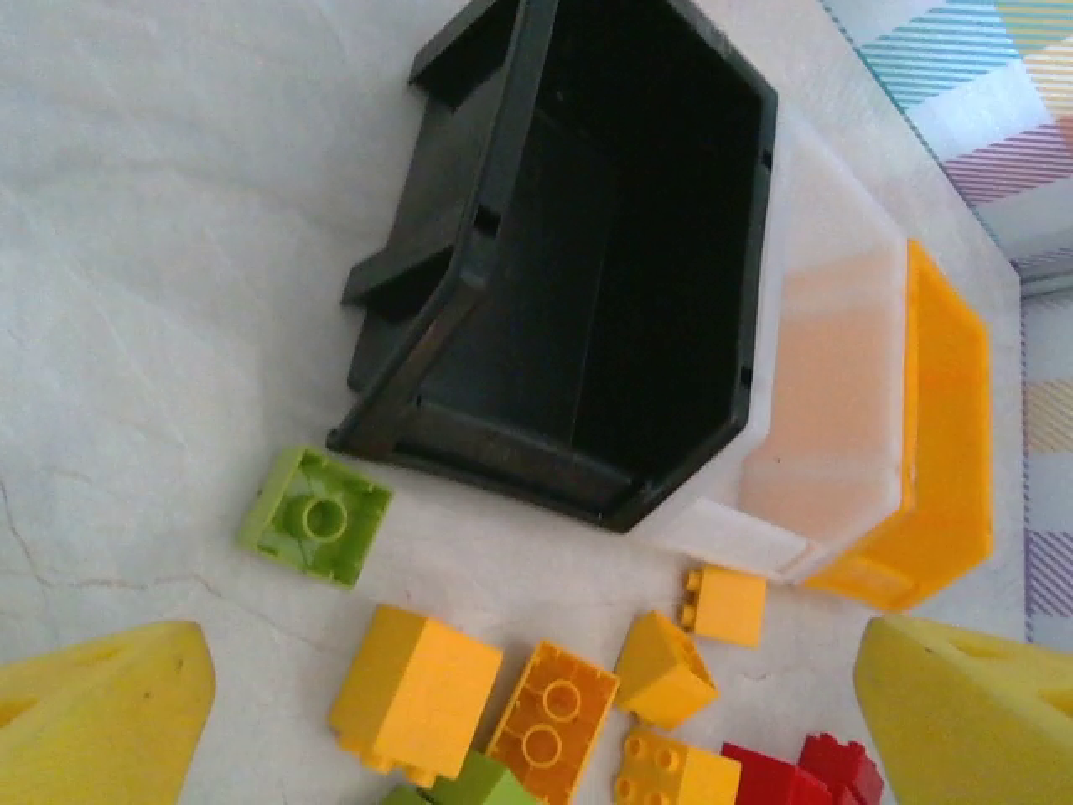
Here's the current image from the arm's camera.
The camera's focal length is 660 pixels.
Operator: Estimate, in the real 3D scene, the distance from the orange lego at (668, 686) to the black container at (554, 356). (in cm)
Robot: It comes to 14.1 cm.
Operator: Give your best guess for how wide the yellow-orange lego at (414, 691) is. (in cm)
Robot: That'd be about 4.2 cm.
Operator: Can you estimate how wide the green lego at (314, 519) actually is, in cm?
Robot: Around 3.4 cm, I'd say.
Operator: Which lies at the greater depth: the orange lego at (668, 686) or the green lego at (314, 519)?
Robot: It's the orange lego.
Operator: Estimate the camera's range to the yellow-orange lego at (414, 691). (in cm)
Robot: Close to 18.9 cm.
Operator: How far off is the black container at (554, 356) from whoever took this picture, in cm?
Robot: The camera is 27.3 cm from the black container at (554, 356).
